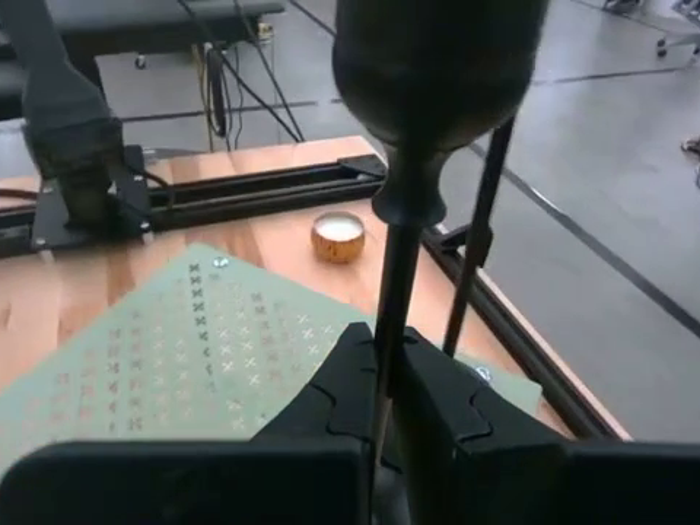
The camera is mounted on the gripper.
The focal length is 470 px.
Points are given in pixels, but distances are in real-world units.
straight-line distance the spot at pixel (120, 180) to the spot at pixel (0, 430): 41.8 centimetres.
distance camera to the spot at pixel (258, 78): 312.9 centimetres.
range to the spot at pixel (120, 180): 56.0 centimetres.
